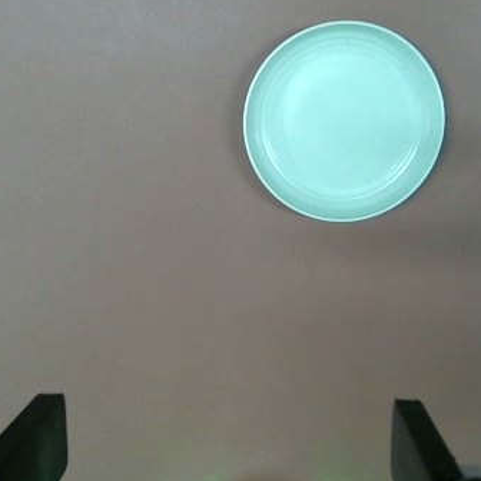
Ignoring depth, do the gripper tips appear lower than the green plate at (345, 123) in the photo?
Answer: Yes
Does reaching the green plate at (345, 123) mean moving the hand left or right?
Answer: Right
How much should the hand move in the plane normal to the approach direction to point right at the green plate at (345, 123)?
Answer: Right 9 centimetres / up 12 centimetres
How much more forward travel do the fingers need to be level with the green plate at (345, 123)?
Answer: 42 centimetres
